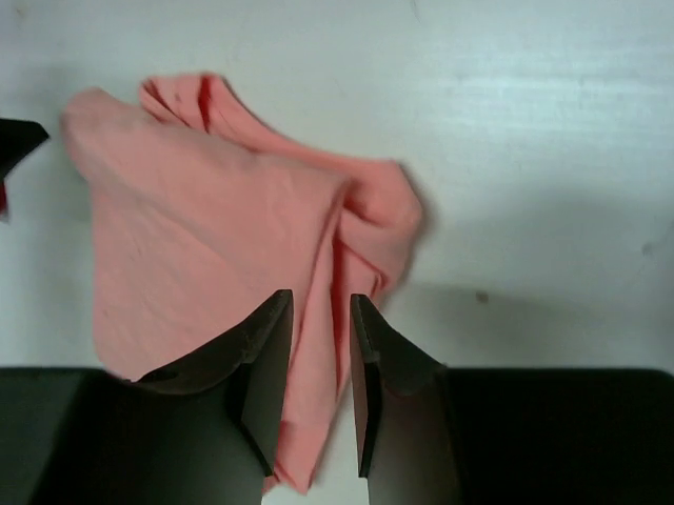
Along the camera's viewing axis, the surface at <657, 438> is 0.031 m out.
Weighing the surface at <576, 361> against the surface at <320, 38> for camera distance, the nearer is the surface at <576, 361>.
Measured point to point, the surface at <576, 361> and the surface at <330, 48> are 0.214 m apart.
Relative to the camera, the surface at <331, 174> sits at a depth of 0.226 m.
